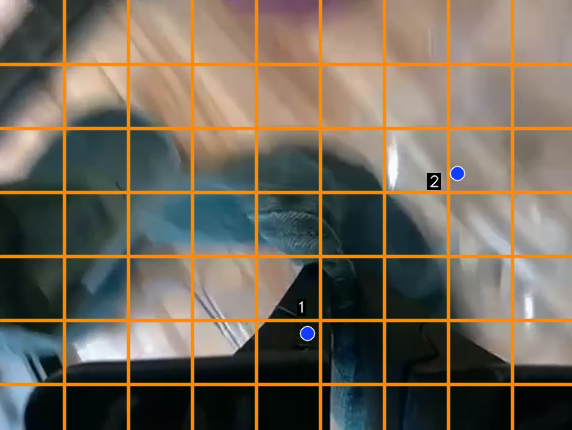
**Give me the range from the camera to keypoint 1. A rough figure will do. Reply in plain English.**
Maybe 0.07m.

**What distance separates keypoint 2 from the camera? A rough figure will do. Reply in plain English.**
That's 0.29m.

